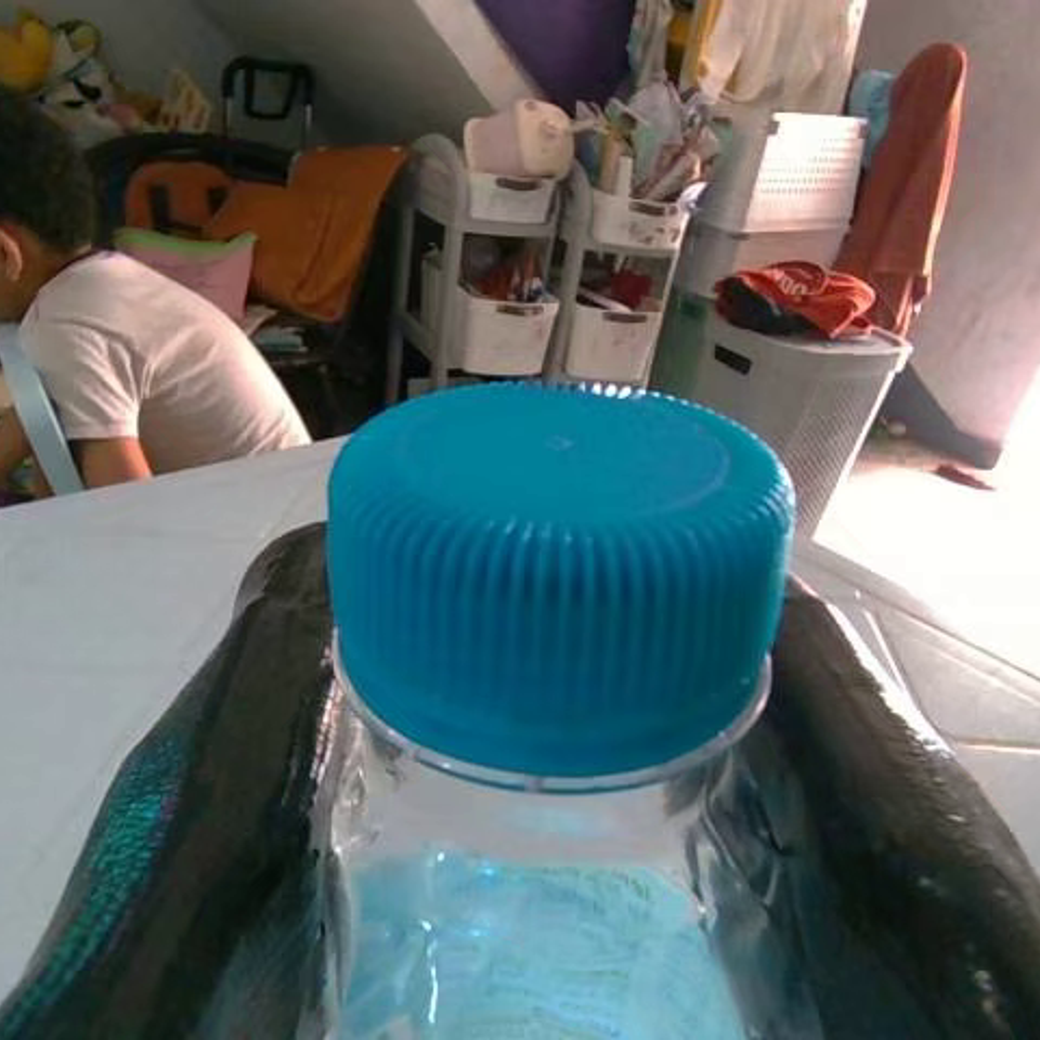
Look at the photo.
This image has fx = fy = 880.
Prompt: How wide must the gripper open to fit around the blue cap? In inches, please.
Response: approximately 1.3 inches

Prompt: Now find how far the blue cap at (x=521, y=531) is from the bottle at (x=477, y=590). In inches, please.
Response: approximately 0.2 inches

Prompt: distance camera the bottle
In inches, please.
Response: approximately 2.2 inches

